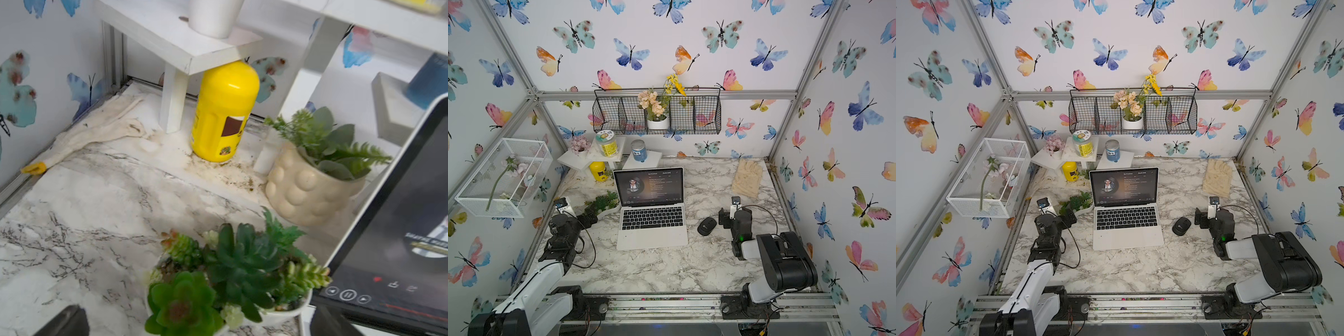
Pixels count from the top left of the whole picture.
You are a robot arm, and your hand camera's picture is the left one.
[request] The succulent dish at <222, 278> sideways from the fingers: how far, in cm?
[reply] Right: 2 centimeters.
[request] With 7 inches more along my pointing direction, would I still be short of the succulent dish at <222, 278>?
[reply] No.
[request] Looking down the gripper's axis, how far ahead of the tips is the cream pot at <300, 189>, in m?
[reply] 0.18 meters.
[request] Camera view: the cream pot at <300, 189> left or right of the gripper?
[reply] Right.
